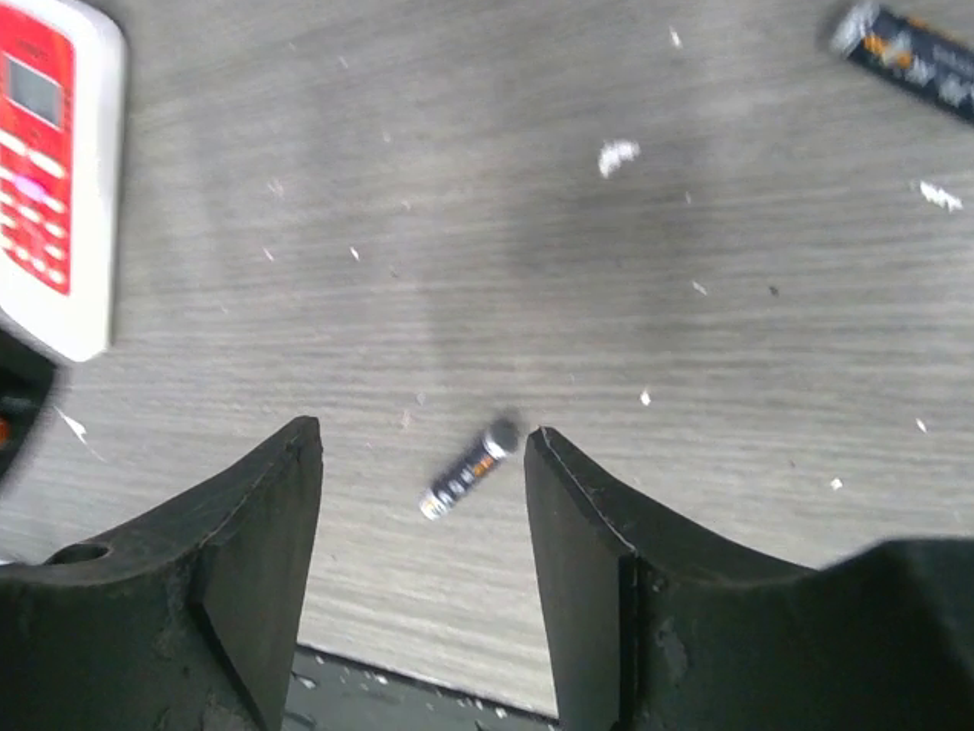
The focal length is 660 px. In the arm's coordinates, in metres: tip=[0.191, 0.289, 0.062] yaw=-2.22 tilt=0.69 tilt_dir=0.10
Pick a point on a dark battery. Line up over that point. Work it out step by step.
Dark battery: pixel (884, 40)
Going straight down, the gripper lands at: (514, 362)
Offset right in the image: about 0.073 m
Offset up in the image: about 0.082 m
Image right, in the arm's axes = (cos(yaw), sin(yaw)) = (cos(-2.22), sin(-2.22)) = (-0.605, -0.797)
Image up, in the arm's axes = (-sin(yaw), cos(yaw)) = (0.797, -0.605)
Move = offset right * image right + offset up * image up = 0.073 * (-0.605, -0.797) + 0.082 * (0.797, -0.605) = (0.021, -0.108) m
Target = tip + move = (0.191, 0.289) + (0.021, -0.108) = (0.212, 0.181) m
Distance to move = sqrt(0.021^2 + (-0.108)^2) = 0.110 m
Lined up already (within 0.02 m)? 0.110 >= 0.02, so no
